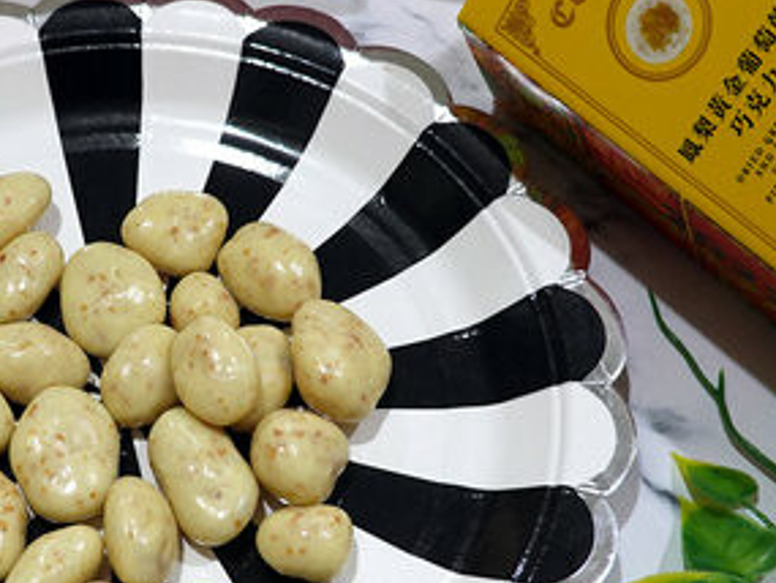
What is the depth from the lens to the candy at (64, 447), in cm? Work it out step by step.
Edges: (64, 387), (64, 523)
Actual size across the line of sight: about 2.8 cm
Size in the image = 523 - 387 = 136 px
Focal length: about 1810 px
Distance = focal length * actual size / size in the image = 1810 * 2.8 / 136 = 37.3 cm
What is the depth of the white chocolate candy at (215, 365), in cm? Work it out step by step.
Edges: (215, 318), (215, 427)
Actual size across the line of sight: about 2.5 cm
Size in the image = 427 - 318 = 109 px
Distance = focal length * actual size / size in the image = 1810 * 2.5 / 109 = 41.5 cm
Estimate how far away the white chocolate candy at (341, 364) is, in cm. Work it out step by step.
Edges: (340, 304), (341, 427)
Actual size across the line of sight: about 2.7 cm
Size in the image = sqrt((341 - 340)^2 + (427 - 304)^2) = 123 px
Distance = focal length * actual size / size in the image = 1810 * 2.7 / 123 = 39.7 cm
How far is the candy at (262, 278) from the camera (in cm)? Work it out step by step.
Edges: (237, 229), (299, 310)
Actual size across the line of sight: about 2.4 cm
Size in the image = sqrt((299 - 237)^2 + (310 - 229)^2) = 102 px
Distance = focal length * actual size / size in the image = 1810 * 2.4 / 102 = 42.6 cm
